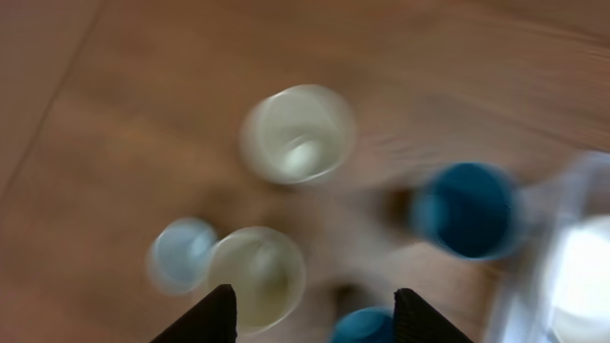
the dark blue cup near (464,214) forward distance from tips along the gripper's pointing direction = 8.3in
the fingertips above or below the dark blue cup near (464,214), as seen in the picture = below
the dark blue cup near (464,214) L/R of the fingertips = right
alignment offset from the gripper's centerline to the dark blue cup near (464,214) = right: 5.8in, down: 3.9in
